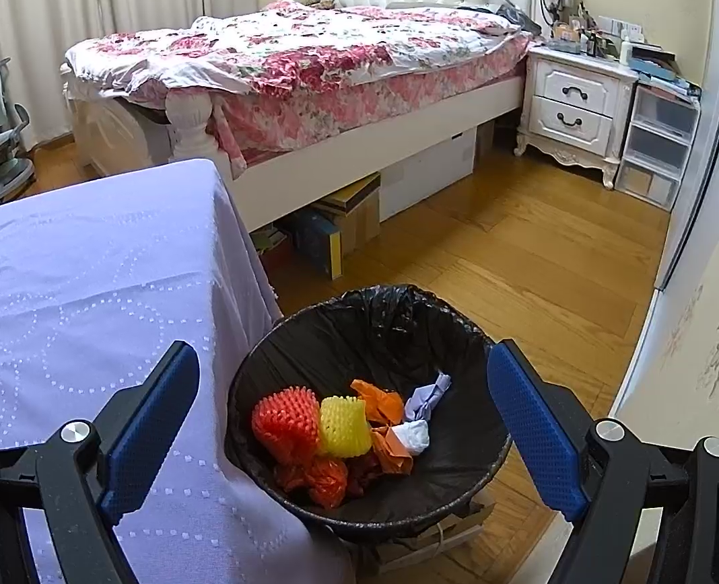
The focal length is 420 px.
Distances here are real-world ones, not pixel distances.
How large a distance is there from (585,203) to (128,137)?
1726 mm

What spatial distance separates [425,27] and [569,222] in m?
0.927

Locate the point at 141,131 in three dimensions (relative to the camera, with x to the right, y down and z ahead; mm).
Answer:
(-553, -392, 889)

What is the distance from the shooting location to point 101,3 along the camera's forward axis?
6.277 ft

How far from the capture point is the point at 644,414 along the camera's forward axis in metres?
0.444

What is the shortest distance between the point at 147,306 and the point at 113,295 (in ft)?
0.127

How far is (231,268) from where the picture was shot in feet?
1.451

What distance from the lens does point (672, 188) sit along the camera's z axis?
143.6 cm

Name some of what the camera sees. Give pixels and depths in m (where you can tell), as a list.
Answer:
- red foam fruit net (285, 420)
- black-lined trash bin (378, 321): 0.470 m
- yellow foam fruit net (344, 426)

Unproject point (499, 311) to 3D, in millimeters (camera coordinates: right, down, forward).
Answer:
(389, 60, 1111)

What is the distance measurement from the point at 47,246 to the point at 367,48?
946 millimetres

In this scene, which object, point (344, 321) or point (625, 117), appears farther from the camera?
point (625, 117)

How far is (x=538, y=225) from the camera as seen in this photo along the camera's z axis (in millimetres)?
1427

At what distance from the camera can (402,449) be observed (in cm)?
39.6

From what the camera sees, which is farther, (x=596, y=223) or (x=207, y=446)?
(x=596, y=223)

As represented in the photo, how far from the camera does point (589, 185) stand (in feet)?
5.456

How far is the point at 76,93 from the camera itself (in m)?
1.422

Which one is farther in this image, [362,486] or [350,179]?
[350,179]
